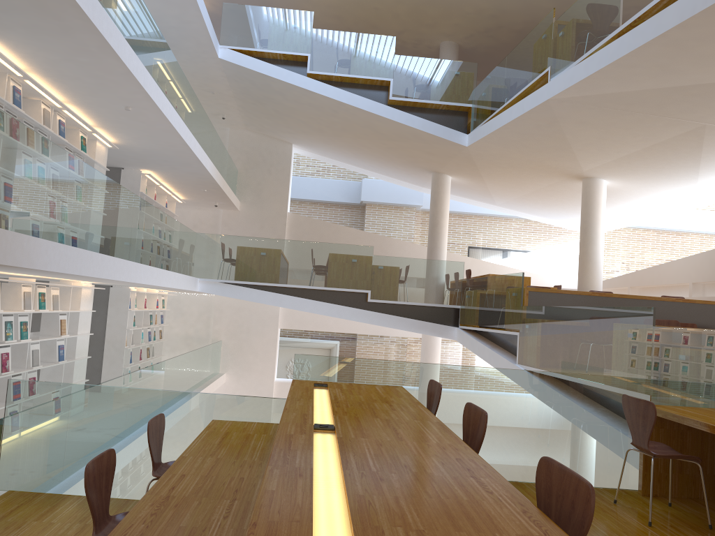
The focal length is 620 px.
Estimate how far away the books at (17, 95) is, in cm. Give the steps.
Edge pixels: (16, 86), (17, 106)
Physical size ≈ 20.7 cm
Size in the image = √((17 − 16)² + (106 − 86)²) = 20 px
Depth = focal length × physical size / size in the image = 620 × 20.7 / 20 = 641.7 cm
